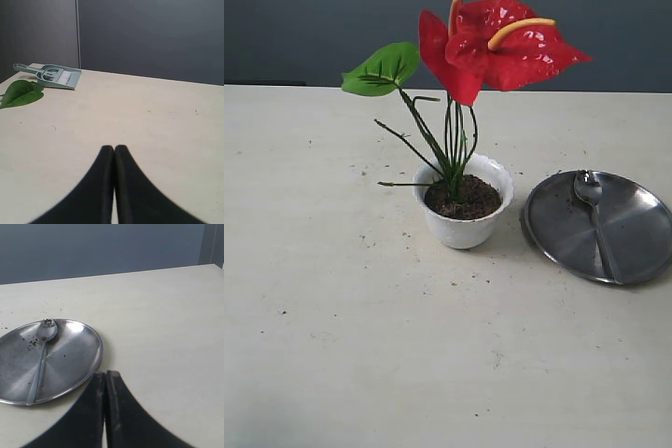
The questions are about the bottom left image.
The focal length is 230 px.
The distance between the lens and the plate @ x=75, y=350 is 40.9 centimetres.
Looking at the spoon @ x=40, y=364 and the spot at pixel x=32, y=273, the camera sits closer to the spoon @ x=40, y=364.
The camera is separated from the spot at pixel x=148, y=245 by 82.7 centimetres.
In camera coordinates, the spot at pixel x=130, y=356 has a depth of 39.7 centimetres.
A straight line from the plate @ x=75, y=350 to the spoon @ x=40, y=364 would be 6.4 centimetres long.
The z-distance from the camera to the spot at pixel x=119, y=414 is 7.8 centimetres.
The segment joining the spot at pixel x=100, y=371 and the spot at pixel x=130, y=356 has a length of 6.0 centimetres.
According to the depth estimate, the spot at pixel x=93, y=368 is 36.6 centimetres from the camera.
